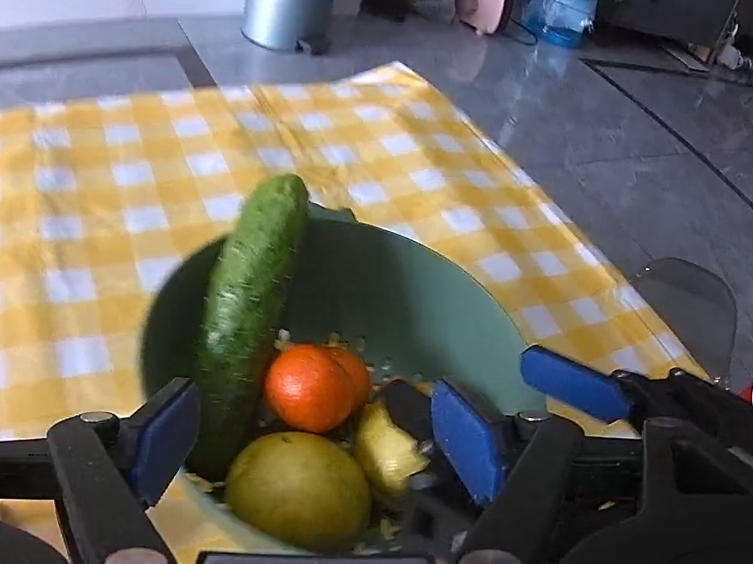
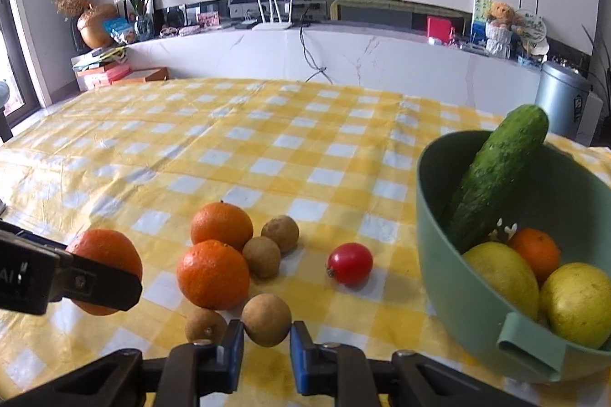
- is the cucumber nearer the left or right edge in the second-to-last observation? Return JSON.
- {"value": "left"}
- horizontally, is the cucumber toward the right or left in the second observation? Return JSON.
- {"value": "right"}
